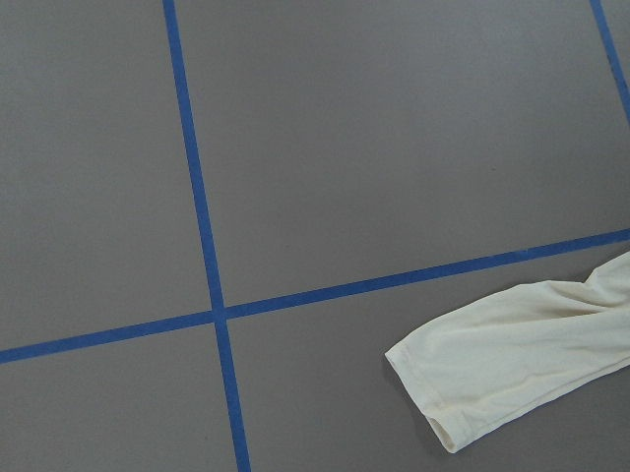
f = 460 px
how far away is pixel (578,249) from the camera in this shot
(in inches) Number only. 15.7
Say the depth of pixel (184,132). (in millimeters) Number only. 394
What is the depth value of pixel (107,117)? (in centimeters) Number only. 39.2
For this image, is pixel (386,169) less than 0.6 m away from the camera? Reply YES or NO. YES
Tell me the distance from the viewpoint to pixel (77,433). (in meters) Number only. 0.352
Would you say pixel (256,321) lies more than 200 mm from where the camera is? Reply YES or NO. YES
